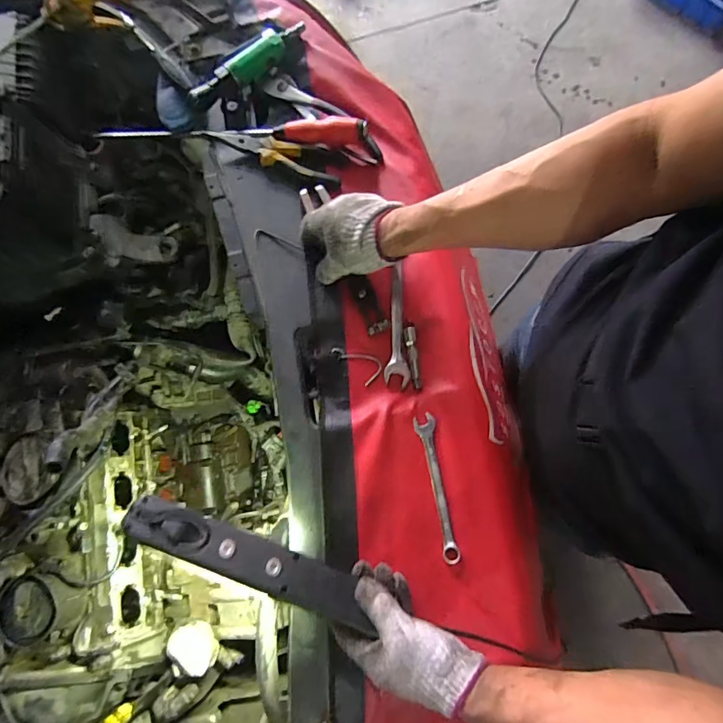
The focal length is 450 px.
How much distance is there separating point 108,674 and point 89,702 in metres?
0.033

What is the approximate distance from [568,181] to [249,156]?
417 millimetres

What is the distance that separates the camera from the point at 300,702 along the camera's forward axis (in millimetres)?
483

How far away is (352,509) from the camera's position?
0.515 metres

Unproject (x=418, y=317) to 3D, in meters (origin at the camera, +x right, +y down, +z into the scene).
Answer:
(0.071, -0.055, 0.567)

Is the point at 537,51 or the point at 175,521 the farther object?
the point at 537,51

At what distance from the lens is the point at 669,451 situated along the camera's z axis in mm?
293

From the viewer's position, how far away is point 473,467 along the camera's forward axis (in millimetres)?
537

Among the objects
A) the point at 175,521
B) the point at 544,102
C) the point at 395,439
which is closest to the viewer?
the point at 175,521

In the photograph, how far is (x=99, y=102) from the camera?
81.0 centimetres

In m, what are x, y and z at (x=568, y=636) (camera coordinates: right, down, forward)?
(0.286, 0.381, 0.629)

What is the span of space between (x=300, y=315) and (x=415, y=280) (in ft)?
0.498

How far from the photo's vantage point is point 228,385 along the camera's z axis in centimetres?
91.6

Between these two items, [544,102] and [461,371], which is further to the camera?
[544,102]

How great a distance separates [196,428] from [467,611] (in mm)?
626

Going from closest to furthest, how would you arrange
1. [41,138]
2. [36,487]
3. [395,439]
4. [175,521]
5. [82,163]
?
1. [175,521]
2. [395,439]
3. [36,487]
4. [41,138]
5. [82,163]

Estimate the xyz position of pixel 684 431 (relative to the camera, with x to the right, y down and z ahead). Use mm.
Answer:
(199, 43, 279)

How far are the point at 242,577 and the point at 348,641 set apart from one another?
0.125 m

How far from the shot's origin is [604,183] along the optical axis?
0.371m

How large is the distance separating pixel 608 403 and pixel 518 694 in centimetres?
25.8

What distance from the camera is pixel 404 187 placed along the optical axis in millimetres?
616

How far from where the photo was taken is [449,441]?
542 millimetres

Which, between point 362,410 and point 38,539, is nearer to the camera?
point 362,410
